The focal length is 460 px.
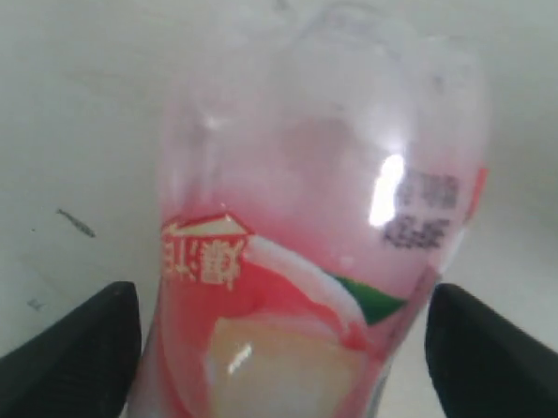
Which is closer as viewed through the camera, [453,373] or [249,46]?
[453,373]

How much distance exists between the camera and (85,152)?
14.1cm

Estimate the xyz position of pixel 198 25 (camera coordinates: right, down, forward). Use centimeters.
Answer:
(-2.3, -5.2, 13.0)

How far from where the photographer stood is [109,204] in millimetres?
145

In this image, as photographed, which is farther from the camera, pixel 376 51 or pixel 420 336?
pixel 420 336

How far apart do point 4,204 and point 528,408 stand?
14.8 cm

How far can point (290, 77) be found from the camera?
127 millimetres

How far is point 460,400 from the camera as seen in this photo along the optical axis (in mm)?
103

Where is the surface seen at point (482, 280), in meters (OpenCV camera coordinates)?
(0.063, 0.022, 0.145)

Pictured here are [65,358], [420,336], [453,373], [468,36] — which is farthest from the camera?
[420,336]

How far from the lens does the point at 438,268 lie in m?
0.142

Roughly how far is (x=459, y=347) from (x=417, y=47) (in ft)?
0.262

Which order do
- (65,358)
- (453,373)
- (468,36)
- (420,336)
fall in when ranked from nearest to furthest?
(65,358)
(453,373)
(468,36)
(420,336)

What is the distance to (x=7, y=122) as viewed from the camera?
0.140 m

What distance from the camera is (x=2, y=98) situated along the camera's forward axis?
5.43 inches

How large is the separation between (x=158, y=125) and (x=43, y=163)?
3.8 cm

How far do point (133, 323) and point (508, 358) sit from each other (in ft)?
0.270

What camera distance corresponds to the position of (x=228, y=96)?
133 mm

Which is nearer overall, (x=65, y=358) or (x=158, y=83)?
(x=65, y=358)

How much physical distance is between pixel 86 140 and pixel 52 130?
0.034 feet

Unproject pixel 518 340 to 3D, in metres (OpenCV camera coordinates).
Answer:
(0.045, 0.025, 0.089)

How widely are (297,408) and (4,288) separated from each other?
11.7 cm

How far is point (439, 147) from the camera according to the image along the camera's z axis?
134 mm
